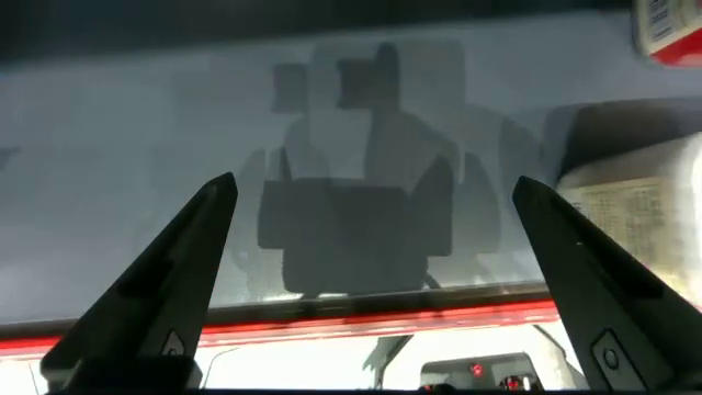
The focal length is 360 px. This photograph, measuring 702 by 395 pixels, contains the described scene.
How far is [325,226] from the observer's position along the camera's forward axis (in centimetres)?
18.0

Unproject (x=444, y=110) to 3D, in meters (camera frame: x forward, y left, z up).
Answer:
(0.185, -0.047, 0.048)

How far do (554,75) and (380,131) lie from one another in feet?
0.312

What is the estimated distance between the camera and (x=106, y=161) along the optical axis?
185mm

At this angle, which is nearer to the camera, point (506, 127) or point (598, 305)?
point (598, 305)

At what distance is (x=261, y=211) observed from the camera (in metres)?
0.181

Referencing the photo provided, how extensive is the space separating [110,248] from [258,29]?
5.36 inches

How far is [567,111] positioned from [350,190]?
0.118 meters

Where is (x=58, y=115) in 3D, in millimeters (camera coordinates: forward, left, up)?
(188, 155, 46)

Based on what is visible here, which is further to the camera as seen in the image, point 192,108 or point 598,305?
point 192,108

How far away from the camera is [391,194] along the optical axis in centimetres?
18.1

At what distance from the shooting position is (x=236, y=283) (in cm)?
17.7

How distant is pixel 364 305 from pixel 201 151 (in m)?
0.114

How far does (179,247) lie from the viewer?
0.093 meters

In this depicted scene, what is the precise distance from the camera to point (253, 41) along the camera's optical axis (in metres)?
0.189

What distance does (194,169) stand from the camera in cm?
18.3

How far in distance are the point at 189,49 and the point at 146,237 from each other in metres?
0.100

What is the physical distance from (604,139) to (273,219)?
17.2cm

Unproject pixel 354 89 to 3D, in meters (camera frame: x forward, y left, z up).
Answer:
(0.186, -0.001, 0.059)

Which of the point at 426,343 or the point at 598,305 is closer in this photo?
the point at 598,305

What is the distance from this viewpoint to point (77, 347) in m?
0.067
